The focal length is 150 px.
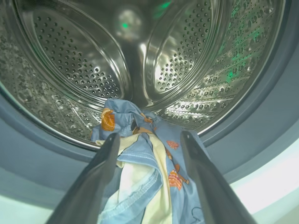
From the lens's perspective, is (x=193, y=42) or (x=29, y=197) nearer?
(x=29, y=197)

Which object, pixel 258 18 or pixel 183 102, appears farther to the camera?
pixel 183 102

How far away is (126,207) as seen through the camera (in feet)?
0.486

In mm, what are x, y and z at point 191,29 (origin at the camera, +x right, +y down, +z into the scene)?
(116, -228, 411)

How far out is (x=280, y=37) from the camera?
0.164 metres

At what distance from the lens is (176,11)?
369 millimetres

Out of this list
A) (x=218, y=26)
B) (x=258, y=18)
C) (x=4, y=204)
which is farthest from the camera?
(x=218, y=26)

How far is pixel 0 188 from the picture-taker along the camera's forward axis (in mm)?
109

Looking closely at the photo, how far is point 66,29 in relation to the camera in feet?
1.186

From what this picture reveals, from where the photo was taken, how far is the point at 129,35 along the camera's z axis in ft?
1.255

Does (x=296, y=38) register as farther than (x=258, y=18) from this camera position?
No

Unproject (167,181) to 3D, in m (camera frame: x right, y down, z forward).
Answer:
(0.018, 0.072, 0.160)

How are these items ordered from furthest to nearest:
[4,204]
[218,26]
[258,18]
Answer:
1. [218,26]
2. [258,18]
3. [4,204]

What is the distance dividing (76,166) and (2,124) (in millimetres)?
79

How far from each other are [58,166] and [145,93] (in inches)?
14.58

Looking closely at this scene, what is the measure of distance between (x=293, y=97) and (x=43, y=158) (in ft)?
0.840

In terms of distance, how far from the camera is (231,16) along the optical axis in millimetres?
370

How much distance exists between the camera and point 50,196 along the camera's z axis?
129 mm

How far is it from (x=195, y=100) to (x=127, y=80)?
213 mm

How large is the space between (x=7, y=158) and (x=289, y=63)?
0.278 meters

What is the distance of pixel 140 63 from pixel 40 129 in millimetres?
320

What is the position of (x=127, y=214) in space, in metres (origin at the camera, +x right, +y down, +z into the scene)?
(-0.020, 0.098, 0.148)

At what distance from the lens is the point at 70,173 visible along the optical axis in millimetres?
159
